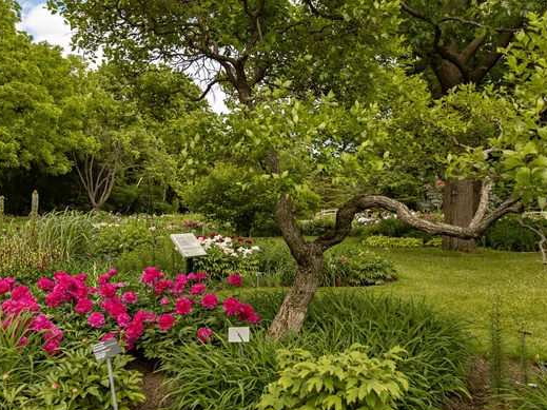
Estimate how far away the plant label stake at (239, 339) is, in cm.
282.8
